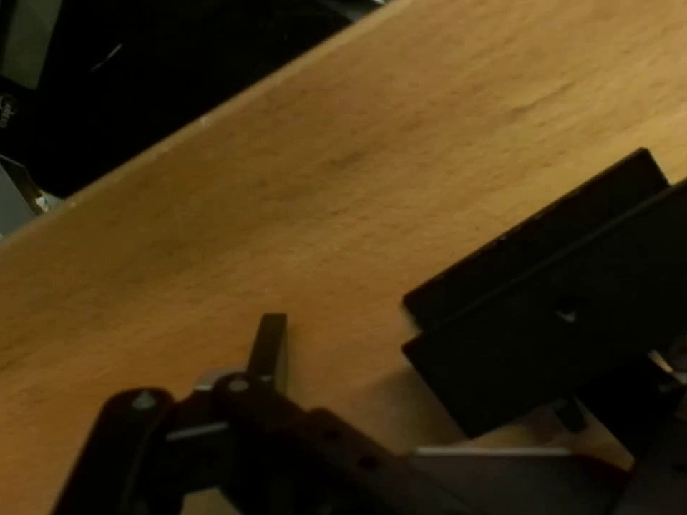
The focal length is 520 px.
Is pixel (x=211, y=432) at a shallower depth than pixel (x=294, y=132)?
yes
distance from camera to pixel (x=385, y=83)? Tell me briefly.
Along the camera's viewing axis, pixel (x=385, y=83) is 5.6 in out.
How far back from the lens is pixel (x=496, y=41)? Tell me briefly.
Relative to the camera, pixel (x=496, y=41) sits at a depth of 5.3 in.
Is pixel (x=535, y=82) in front of pixel (x=26, y=21), as seen from the camera?
yes
how far away is pixel (x=535, y=82) from pixel (x=496, y=41)
Tell me briefly.
The 3D distance between pixel (x=496, y=41) and pixel (x=535, y=82) comes to 0.6 in.
How far from pixel (x=385, y=83) is pixel (x=294, y=132)? Tell me briefly.
The direct distance between pixel (x=294, y=132) and pixel (x=385, y=83) works out to 1.1 in.
What distance is there between pixel (x=211, y=432) and pixel (x=434, y=229)? Tell me briefly.
Taking depth into account, pixel (x=211, y=432) and pixel (x=434, y=229) are 3.2 in apart.
